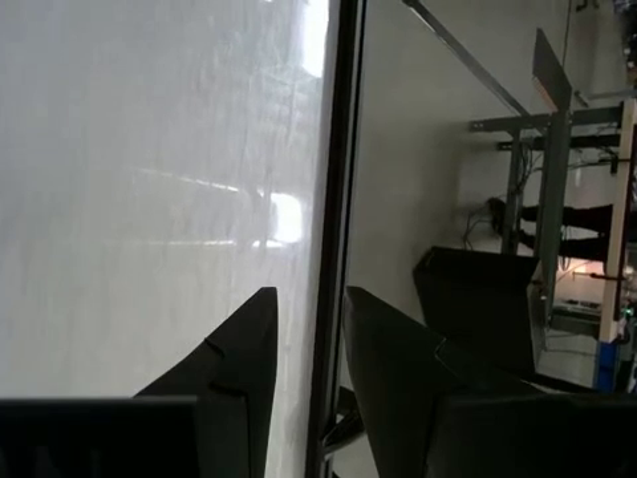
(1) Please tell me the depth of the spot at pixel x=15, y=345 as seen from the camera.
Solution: about 0.20 m
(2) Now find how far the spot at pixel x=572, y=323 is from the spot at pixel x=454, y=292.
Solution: about 0.72 m
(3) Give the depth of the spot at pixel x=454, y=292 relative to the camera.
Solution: about 2.31 m
